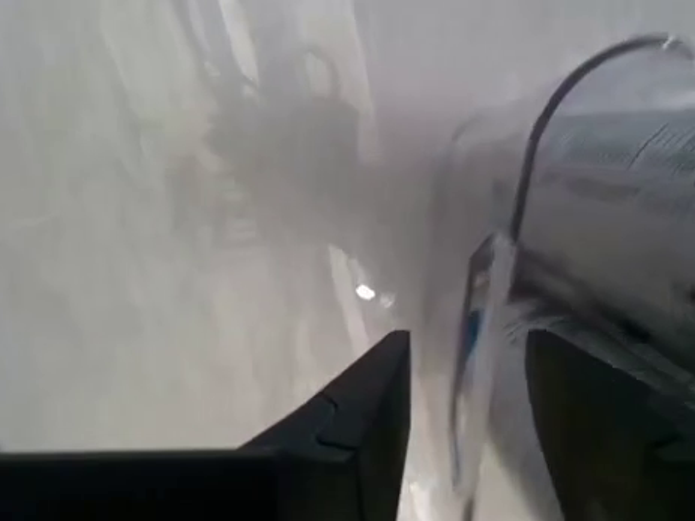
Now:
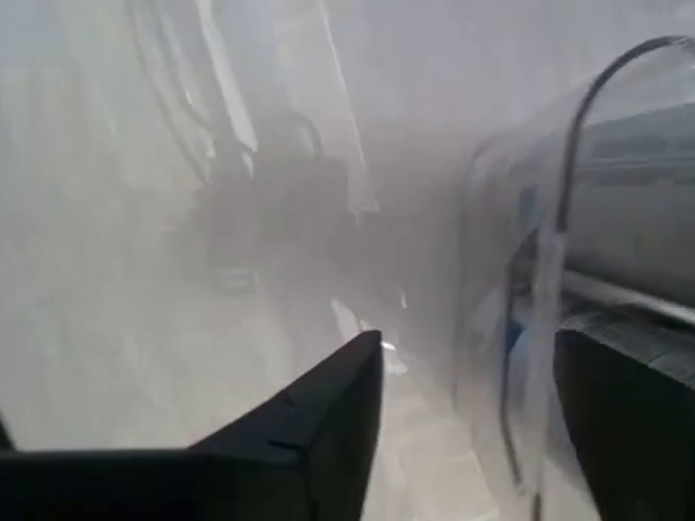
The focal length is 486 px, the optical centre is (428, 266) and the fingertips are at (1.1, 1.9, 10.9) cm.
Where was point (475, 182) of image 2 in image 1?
[456, 162]
